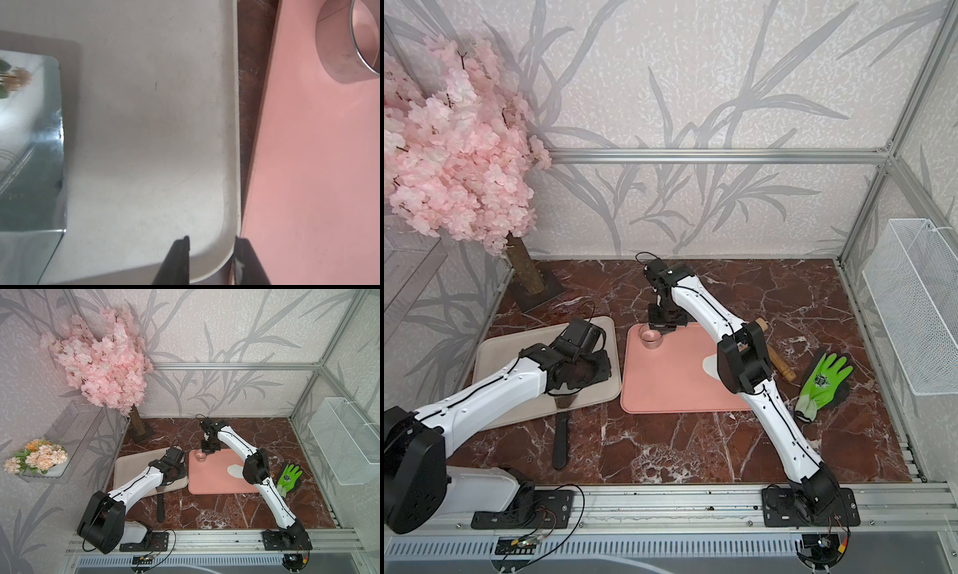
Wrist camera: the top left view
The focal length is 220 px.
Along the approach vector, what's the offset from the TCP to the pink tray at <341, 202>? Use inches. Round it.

3

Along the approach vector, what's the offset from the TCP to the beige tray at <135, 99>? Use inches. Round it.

3

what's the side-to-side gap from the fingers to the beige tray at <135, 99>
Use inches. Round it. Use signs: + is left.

2

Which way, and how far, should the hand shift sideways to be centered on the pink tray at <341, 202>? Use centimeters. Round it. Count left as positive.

-11

